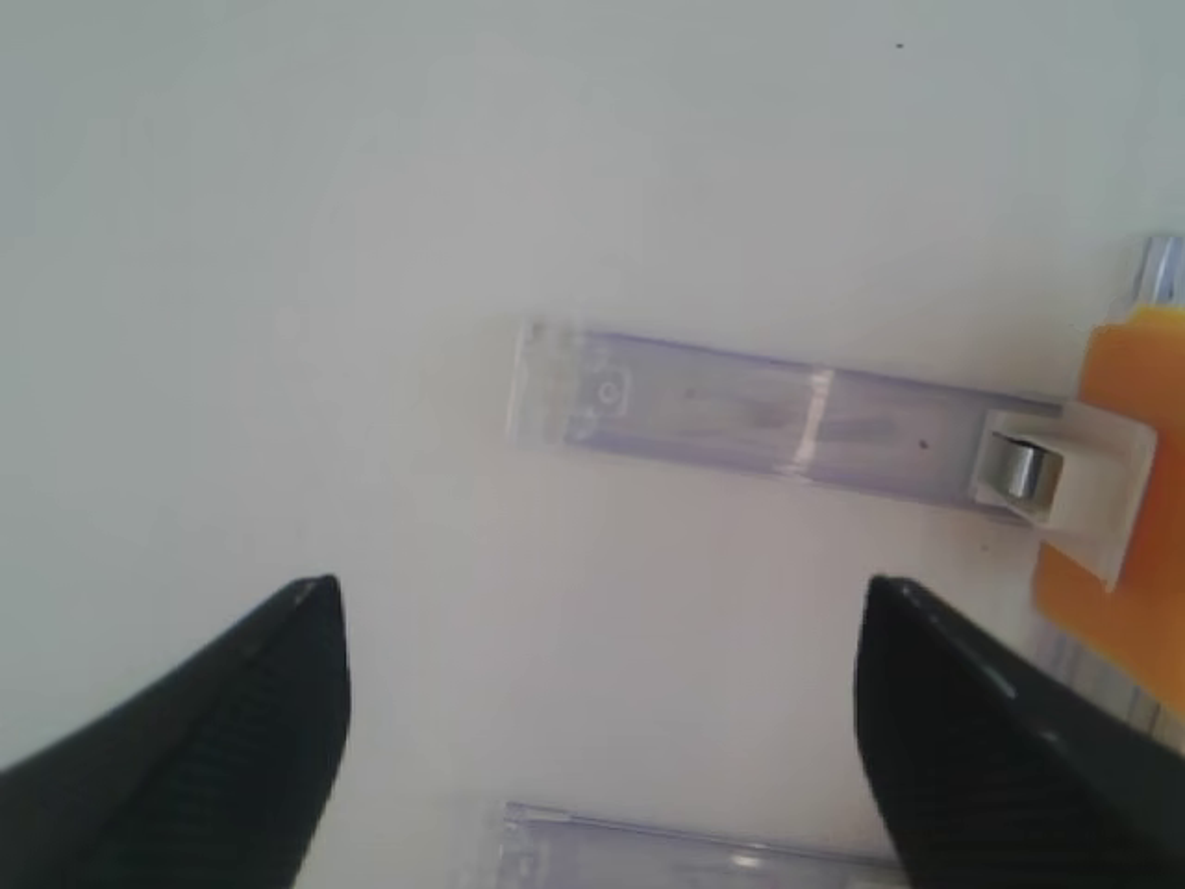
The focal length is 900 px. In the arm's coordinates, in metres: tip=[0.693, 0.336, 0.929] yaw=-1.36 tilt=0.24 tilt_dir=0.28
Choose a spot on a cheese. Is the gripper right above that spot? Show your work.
Cheese: pixel (1111, 397)
Going straight down, the gripper lands at: (602, 433)
Gap right in the image ≈ 0.131 m
Gap up in the image ≈ 0.013 m
Image right, in the arm's axes = (cos(yaw), sin(yaw)) = (cos(-1.36), sin(-1.36)) = (0.209, -0.978)
Image up, in the arm's axes = (-sin(yaw), cos(yaw)) = (0.978, 0.209)
Move = gap right * image right + gap up * image up = 0.131 * (0.209, -0.978) + 0.013 * (0.978, 0.209) = (0.040, -0.125) m
New position = tip + move = (0.693, 0.336) + (0.040, -0.125) = (0.733, 0.211) m
Distance to move = sqrt(0.040^2 + (-0.125)^2) = 0.131 m
Lined up (within 0.02 m)? 0.131 >= 0.02, so no
